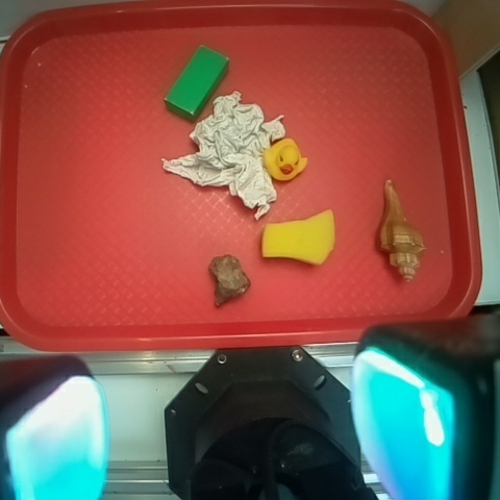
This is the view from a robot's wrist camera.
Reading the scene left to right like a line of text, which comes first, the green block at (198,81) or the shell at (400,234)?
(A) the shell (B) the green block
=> (B) the green block
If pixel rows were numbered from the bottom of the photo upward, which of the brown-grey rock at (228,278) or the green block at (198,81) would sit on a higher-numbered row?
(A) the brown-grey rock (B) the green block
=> (B) the green block
